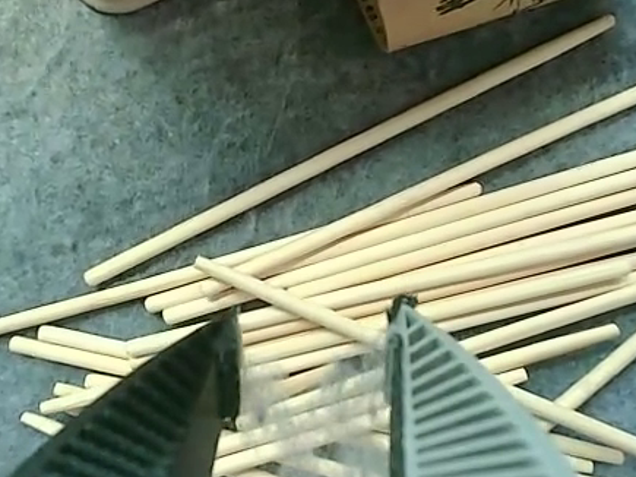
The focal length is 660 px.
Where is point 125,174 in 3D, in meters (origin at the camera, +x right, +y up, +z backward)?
(-0.066, 0.022, -0.221)

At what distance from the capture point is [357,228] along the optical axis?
215 millimetres

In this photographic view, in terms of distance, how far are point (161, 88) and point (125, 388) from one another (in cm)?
14.2

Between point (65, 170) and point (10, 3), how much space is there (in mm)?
62

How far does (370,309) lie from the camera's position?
21.2 centimetres

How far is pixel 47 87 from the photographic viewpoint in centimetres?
22.2

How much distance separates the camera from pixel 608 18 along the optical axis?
225 millimetres

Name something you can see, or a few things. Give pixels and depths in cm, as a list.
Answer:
- chopsticks (456, 250): 21.6 cm

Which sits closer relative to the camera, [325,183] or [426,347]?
[426,347]

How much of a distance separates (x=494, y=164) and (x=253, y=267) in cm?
8.5

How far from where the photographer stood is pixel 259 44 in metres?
0.23

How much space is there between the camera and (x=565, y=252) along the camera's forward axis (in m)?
0.21

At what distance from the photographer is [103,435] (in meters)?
0.09

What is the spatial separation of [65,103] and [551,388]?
188mm

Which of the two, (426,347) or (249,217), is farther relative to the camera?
(249,217)

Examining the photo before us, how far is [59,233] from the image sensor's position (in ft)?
0.72

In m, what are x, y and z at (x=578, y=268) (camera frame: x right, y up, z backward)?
(0.082, -0.009, -0.219)
